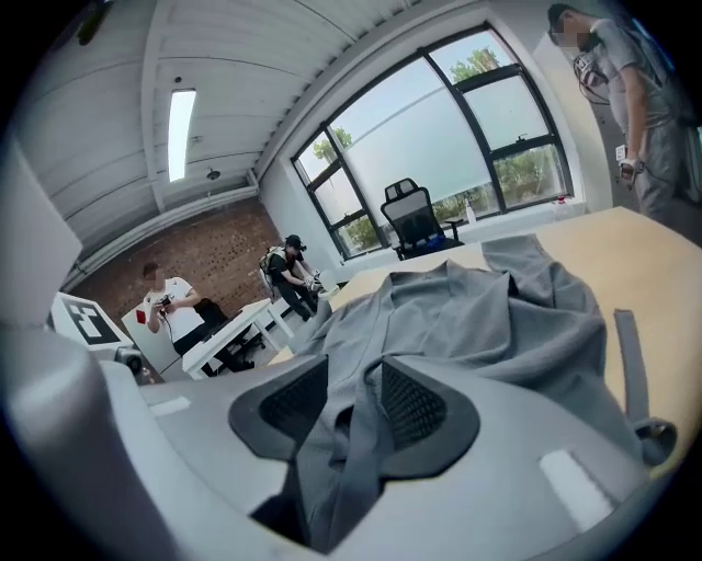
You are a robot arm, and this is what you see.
Distance, the spot at (267, 219) to the spot at (386, 146) in feet? Roughly is fine.
9 ft
Distance, the spot at (493, 298) to the spot at (224, 228) in feet? Roughly is fine.
12 ft
Distance, the spot at (237, 325) to the spot at (471, 306) in feet? Roughly is fine.
4 ft
